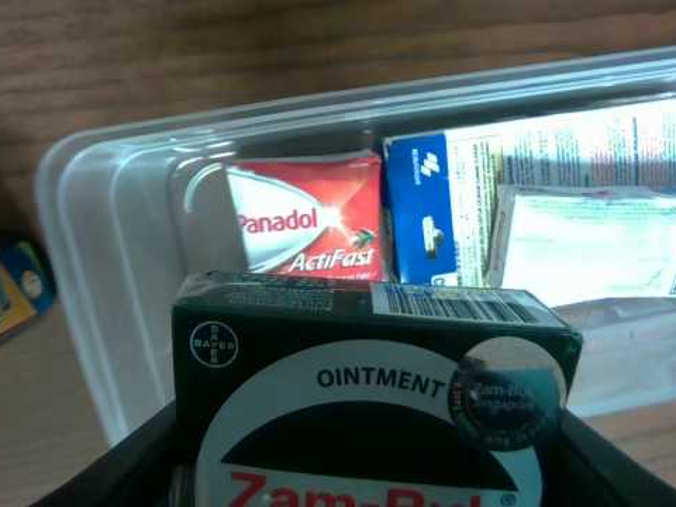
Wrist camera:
Work out how far the spot at pixel (372, 183) is from the camera's viewpoint.
a. 21 centimetres b. 10 centimetres c. 5 centimetres
=> a
Work out how far the spot at pixel (24, 151) is from the camera's viewpoint.
a. 23 centimetres b. 14 centimetres
=> a
Work out how far the spot at pixel (647, 306) is from the camera's viewpoint.
a. 5 centimetres b. 27 centimetres c. 15 centimetres d. 9 centimetres
=> b
Work out how far the spot at pixel (213, 220) is from the camera's viewpoint.
a. 14 centimetres b. 25 centimetres
=> b
Work out how far the spot at pixel (469, 418) is from the camera's viewpoint.
a. 4 centimetres b. 7 centimetres
=> b
Work out how far the spot at pixel (64, 442) is from the camera's viewpoint.
a. 96 centimetres b. 27 centimetres c. 14 centimetres d. 51 centimetres
=> b
Estimate depth: the spot at pixel (303, 90).
a. 36 centimetres b. 24 centimetres
=> b
Roughly how far is the spot at pixel (24, 151) from the spot at pixel (64, 442) in the actual scene?
a. 10 centimetres b. 17 centimetres
=> b
